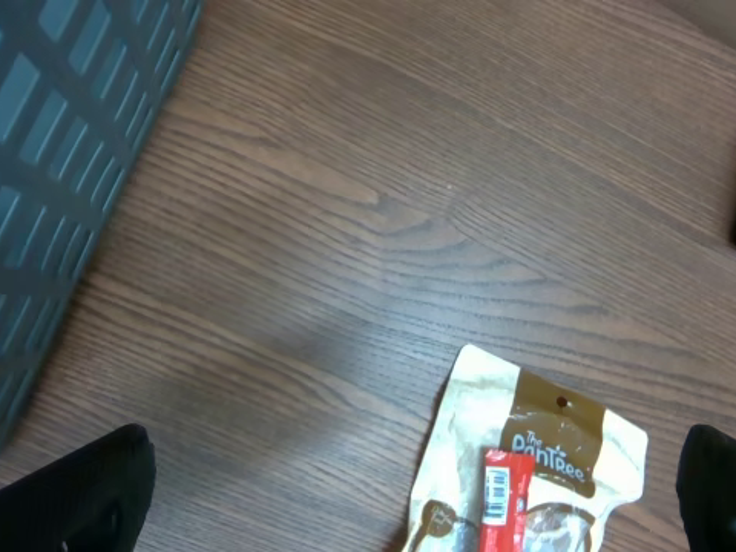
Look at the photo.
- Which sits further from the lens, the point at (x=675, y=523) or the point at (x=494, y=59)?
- Of the point at (x=494, y=59) and the point at (x=675, y=523), the camera is farther from the point at (x=494, y=59).
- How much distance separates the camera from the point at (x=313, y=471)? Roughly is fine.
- From the viewpoint of this photo, the point at (x=313, y=471) is 0.31 m away.
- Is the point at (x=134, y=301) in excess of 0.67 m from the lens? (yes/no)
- no
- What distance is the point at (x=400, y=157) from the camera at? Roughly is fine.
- The point at (x=400, y=157) sits 0.34 m from the camera.
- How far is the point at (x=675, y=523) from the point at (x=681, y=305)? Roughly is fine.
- The Euclidean distance from the point at (x=675, y=523) to the point at (x=681, y=305) measures 0.34 m.
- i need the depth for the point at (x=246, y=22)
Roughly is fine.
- The range from the camera to the point at (x=246, y=22) is 0.34 m.
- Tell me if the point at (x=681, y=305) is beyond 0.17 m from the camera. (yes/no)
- yes
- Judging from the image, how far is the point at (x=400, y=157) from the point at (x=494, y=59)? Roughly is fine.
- From the point at (x=400, y=157) to the point at (x=494, y=59) it is 0.11 m.
